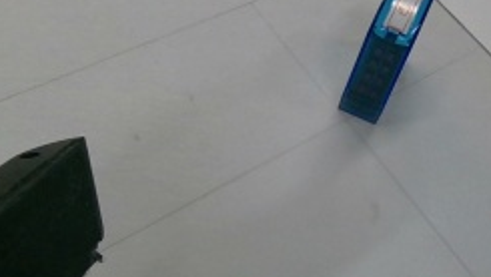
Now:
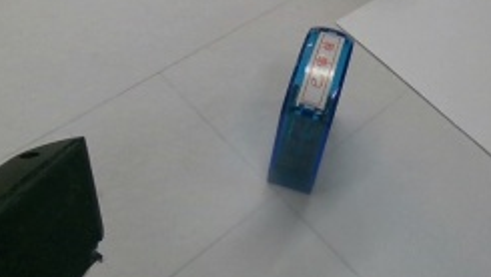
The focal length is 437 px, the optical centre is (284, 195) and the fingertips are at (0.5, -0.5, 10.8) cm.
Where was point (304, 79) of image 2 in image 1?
[391, 10]
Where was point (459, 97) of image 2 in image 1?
out of view
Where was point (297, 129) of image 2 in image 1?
[375, 58]
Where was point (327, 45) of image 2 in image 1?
out of view
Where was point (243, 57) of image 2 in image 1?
out of view
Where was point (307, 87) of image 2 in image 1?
[393, 15]
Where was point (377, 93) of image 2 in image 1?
[449, 46]
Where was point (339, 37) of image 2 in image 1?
out of view
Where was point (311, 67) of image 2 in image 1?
out of view
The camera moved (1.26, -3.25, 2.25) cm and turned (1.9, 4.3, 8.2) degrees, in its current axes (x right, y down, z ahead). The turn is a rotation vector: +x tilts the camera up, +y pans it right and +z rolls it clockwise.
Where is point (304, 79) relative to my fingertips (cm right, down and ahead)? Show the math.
Same point in image 1: (391, 10)
Lens distortion: small
Without the rotation = (391, 10) rotated by (-1.9, -4.3, -8.2) degrees = (330, 18)
Shift in y = 18 - 79 = -61 px
Pixels from centre = 18 - 195 = -177 px
Depth = (focal length × move down - pixels from centre × move ahead) / shift = (437 × (-3.25) - (-177) × 2.25) / (-61) = (-1420.25 - (-398.25)) / (-61) = -1022 / (-61) = 16.8 cm
Right of the camera = (x - centre x) × depth / focal length = (304 - 284) × 16.8 / 437 = 0.8 cm
Down from the camera = (y - centre y) × depth / focal length = (79 - 195) × 16.8 / 437 = -4.5 cm
Offset = (right, down, depth) - fingertips = (0.8, -4.5, 16.8) - (0.5, -0.5, 10.8) = (0.3, -4.0, 6.0) cm
Would the fingertips close on that exact spot? no
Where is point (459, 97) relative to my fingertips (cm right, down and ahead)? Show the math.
Same point in image 1: out of view, so can't triangulate
Estimated depth ≈ 23.9 cm
Right of the camera = (x - centre x) × depth / focal length = (459 - 284) × 23.9 / 437 = 9.6 cm
Down from the camera = (y - centre y) × depth / focal length = (97 - 195) × 23.9 / 437 = -5.4 cm
Offset = (right, down, depth) - fingertips = (9.6, -5.4, 23.9) - (0.5, -0.5, 10.8) = (9.1, -4.9, 13.1) cm
Would the fingertips close on that exact spot? no
